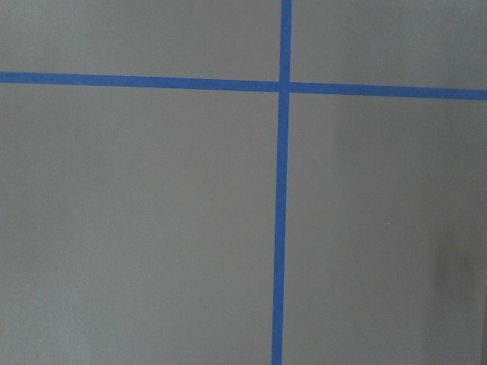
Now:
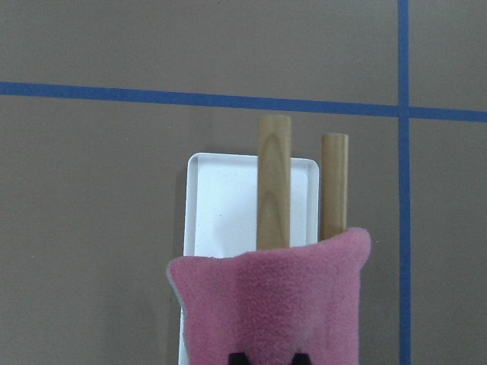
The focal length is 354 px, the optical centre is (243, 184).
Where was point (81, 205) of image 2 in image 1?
[420, 183]
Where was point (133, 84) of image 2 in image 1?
[459, 84]
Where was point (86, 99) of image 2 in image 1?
[423, 97]
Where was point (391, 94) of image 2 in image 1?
out of view
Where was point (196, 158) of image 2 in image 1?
out of view
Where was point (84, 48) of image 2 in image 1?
[422, 55]
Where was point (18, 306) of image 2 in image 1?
[376, 260]
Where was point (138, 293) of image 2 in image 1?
[462, 252]
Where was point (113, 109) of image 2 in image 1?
[444, 105]
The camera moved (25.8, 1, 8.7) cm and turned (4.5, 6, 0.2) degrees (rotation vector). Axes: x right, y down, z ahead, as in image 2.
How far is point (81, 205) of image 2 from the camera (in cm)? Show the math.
Same point in image 1: (420, 183)
Lens distortion: small
Corrected for the turn = (420, 183) rotated by (-4.5, -6, -0.2) degrees = (376, 210)
Disparity in x = 376 - 81 = 295 px
Pixels from centre = 376 - 243 = 133 px
Depth = (focal length × move right - pixels from centre × move ahead) / disparity = (354 × 25.8 - 133 × 8.7) / 295 = (9133.2 - 1157.1) / 295 = 7976.1 / 295 = 27.0 cm
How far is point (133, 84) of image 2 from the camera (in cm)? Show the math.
Same point in image 1: (459, 84)
Lens distortion: small
Corrected for the turn = (459, 84) rotated by (-4.5, -6, -0.2) degrees = (407, 117)
Disparity in x = 407 - 133 = 274 px
Pixels from centre = 407 - 243 = 164 px
Depth = (focal length × move right - pixels from centre × move ahead) / disparity = (354 × 25.8 - 164 × 8.7) / 274 = (9133.2 - 1426.8) / 274 = 7706.4 / 274 = 28.1 cm
